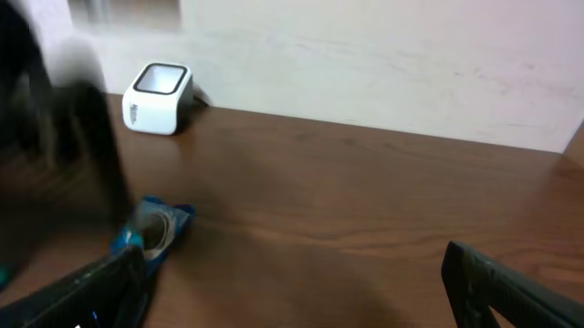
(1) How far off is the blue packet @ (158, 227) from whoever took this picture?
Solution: Close to 26.9 cm.
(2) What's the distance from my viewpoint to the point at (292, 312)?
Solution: 25.0 cm, roughly.
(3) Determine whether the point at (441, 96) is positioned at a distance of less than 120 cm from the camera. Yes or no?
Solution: Yes
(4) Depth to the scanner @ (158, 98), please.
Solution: Maybe 45.0 cm.
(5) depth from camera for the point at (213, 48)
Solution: It's roughly 54.0 cm from the lens.
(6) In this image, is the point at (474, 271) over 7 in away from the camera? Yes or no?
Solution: No
